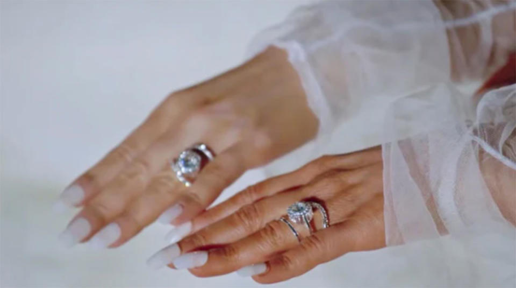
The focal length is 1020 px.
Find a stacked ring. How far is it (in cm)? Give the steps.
Pixel: (304, 216)
Endpoints: (279, 219), (327, 212)
Apparent size = sqrt((327 - 279)^2 + (219 - 212)^2) = 49 px
Real size: about 2.9 cm
Depth = focal length * real size / apparent size = 1020 * 2.9 / 49 = 60.4 cm
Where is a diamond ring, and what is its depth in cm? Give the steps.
Pixel: (191, 162)
Endpoints: (177, 179), (207, 146)
Apparent size = sqrt((207 - 177)^2 + (179 - 146)^2) = 45 px
Real size: about 2.8 cm
Depth = focal length * real size / apparent size = 1020 * 2.8 / 45 = 63.5 cm
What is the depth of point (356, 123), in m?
0.729
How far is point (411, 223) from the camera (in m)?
0.587
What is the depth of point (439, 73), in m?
0.723
